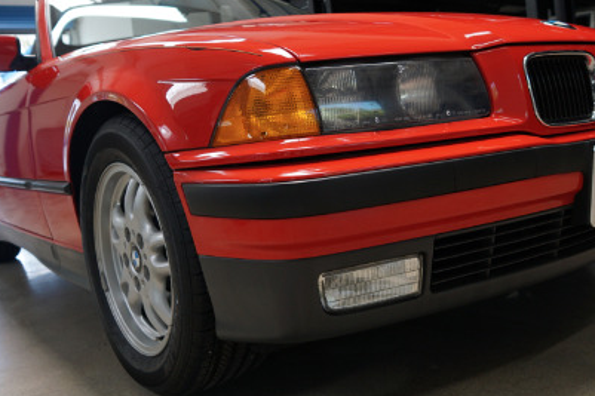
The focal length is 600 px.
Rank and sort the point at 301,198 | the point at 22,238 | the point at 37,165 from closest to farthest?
the point at 301,198
the point at 37,165
the point at 22,238

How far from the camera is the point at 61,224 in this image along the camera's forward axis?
6.18ft

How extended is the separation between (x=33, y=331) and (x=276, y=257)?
141cm

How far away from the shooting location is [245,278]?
1.10 metres

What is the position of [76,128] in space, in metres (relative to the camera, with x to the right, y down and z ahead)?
(-0.59, -0.19, 1.63)

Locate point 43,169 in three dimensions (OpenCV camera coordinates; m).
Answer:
(-0.79, -0.09, 1.88)

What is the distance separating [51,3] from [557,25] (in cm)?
172

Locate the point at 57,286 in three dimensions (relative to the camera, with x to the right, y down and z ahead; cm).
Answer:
(-107, 40, 273)

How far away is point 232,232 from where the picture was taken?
1094 millimetres

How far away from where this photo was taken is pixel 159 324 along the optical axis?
4.97ft

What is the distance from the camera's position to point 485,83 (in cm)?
125

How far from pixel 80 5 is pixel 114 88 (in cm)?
92

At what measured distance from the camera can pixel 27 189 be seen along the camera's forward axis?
81.3 inches

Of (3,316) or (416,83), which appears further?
(3,316)

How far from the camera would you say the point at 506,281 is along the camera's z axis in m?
1.22

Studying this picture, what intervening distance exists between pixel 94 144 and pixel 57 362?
2.29 feet

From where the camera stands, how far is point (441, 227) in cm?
112

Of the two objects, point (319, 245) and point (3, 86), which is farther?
point (3, 86)

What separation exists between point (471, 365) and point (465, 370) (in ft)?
0.09

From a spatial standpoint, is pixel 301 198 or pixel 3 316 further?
pixel 3 316

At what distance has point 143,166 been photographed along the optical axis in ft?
4.19

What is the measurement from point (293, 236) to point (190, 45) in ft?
1.65

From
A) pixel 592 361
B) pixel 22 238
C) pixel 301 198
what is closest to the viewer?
pixel 301 198
